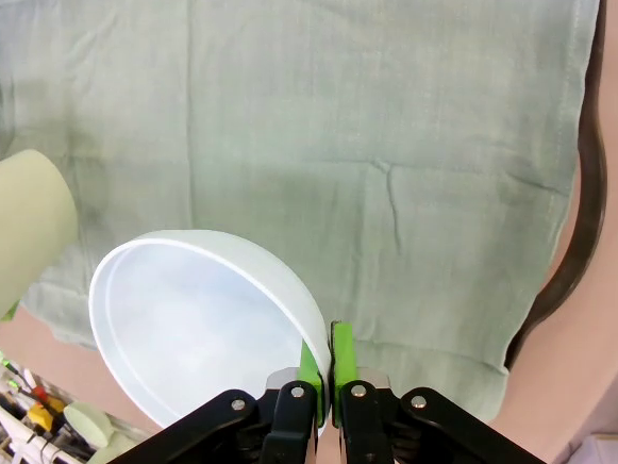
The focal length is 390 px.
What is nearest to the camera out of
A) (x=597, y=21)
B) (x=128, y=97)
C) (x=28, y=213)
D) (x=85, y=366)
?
(x=597, y=21)

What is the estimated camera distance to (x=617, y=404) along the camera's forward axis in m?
1.166

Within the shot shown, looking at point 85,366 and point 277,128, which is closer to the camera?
point 277,128

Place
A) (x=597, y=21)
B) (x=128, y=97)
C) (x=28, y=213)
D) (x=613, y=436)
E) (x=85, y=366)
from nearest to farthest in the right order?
(x=597, y=21)
(x=28, y=213)
(x=128, y=97)
(x=85, y=366)
(x=613, y=436)

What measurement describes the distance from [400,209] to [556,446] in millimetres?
236

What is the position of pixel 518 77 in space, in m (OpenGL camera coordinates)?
(0.094, 0.070, -0.147)

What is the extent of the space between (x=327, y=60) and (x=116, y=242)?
200 millimetres

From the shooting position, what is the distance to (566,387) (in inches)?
8.05

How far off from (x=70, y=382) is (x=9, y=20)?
43.1 centimetres

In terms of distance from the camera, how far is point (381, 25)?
158 millimetres

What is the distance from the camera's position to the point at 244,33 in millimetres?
179

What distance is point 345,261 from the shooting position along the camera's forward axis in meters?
0.214

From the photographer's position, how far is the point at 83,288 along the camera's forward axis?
30.0 cm

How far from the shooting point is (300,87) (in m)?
0.181

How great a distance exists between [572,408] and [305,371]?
22.2 centimetres

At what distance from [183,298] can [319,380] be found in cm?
8.7

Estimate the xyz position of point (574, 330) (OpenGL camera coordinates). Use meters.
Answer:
(0.159, -0.057, -0.188)

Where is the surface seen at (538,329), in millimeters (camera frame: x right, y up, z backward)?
(135, -56, -195)

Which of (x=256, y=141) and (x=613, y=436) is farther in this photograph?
(x=613, y=436)

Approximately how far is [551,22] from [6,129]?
1.327 feet

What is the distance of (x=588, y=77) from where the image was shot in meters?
0.136

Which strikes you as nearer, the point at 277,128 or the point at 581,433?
the point at 277,128

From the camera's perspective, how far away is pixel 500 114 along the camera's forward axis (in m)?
0.157
